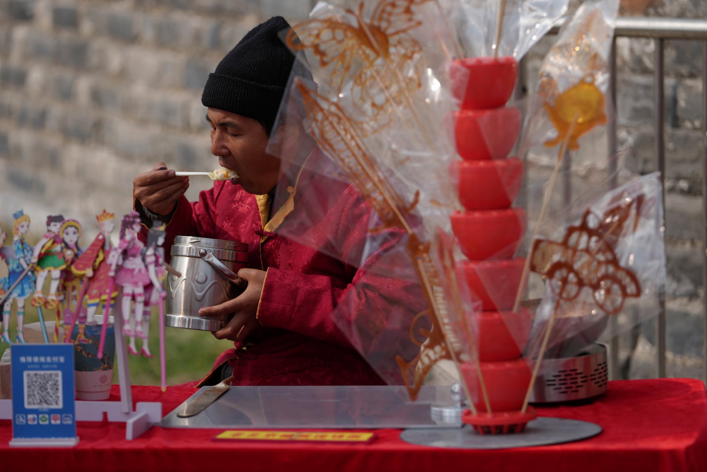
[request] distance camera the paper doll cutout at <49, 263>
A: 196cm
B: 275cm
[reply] A
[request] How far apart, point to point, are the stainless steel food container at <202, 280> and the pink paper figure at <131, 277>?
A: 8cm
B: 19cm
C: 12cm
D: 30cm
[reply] D
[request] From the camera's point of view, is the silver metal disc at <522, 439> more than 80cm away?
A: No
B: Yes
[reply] B
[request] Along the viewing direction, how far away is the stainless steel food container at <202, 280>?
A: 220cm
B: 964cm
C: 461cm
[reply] A
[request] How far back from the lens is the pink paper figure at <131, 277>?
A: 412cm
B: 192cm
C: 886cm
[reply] B
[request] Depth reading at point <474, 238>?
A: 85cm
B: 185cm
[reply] B
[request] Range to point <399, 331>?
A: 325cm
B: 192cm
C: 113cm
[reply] B
